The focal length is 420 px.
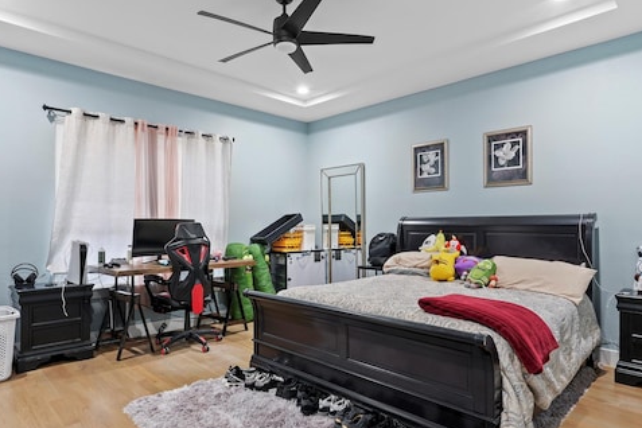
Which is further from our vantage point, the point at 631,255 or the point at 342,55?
the point at 342,55

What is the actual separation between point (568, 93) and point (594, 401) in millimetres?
2600

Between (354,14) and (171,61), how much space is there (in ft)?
6.50

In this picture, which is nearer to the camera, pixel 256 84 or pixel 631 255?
pixel 631 255

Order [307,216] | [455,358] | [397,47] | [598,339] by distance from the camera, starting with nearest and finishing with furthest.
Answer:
1. [455,358]
2. [598,339]
3. [397,47]
4. [307,216]

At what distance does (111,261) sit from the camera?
4.26 meters

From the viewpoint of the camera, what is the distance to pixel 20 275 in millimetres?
3846

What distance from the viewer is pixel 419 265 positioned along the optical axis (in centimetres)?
415

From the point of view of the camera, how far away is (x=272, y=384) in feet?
9.82

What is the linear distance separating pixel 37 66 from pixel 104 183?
118 cm

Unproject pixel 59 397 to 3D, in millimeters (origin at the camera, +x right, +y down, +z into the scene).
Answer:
(-1790, 1263, 2909)

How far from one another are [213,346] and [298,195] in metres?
2.75

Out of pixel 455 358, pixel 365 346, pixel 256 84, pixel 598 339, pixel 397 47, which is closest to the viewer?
pixel 455 358

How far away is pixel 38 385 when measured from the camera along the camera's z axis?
314cm

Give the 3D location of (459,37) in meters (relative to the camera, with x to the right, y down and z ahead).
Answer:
(1.23, -1.56, 3.78)

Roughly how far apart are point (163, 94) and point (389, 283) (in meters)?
3.31

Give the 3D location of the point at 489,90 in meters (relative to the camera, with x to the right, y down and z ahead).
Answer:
(1.74, -1.27, 4.39)

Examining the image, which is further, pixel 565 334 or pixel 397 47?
pixel 397 47

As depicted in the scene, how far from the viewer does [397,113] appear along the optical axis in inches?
207

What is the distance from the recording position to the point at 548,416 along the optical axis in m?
2.56

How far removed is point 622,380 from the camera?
3.05m

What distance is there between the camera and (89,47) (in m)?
3.84

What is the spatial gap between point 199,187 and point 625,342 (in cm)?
436
